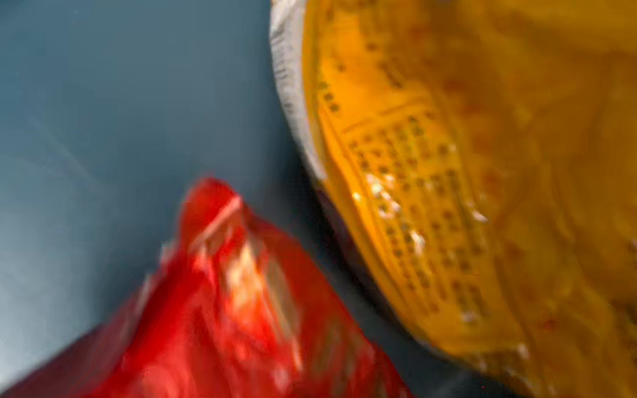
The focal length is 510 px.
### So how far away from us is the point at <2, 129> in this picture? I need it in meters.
approx. 0.100 meters

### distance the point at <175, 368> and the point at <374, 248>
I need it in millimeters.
approx. 37 millimeters

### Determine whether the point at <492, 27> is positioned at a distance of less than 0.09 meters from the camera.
yes

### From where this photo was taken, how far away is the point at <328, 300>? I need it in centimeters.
approx. 9.0 centimeters

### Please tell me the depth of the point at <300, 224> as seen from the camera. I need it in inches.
approx. 4.8 inches

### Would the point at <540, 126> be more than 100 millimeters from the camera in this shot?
no

